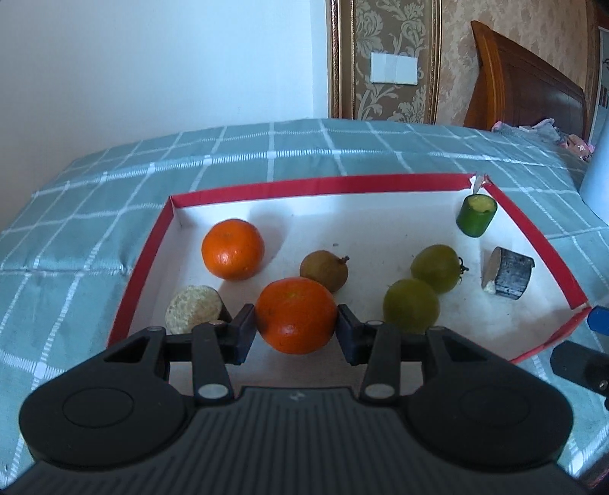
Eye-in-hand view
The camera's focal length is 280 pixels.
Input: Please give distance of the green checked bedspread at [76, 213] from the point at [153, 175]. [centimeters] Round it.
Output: approx. 12cm
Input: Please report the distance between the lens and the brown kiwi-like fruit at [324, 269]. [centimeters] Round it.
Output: approx. 18cm
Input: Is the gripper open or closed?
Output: It is partly open, with a round orange fruit between its jaws.
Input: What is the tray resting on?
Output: A checked bedspread
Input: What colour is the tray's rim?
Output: Red
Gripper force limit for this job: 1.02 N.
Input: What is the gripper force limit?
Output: 1.02 N
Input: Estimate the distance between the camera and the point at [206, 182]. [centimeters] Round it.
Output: approx. 33cm
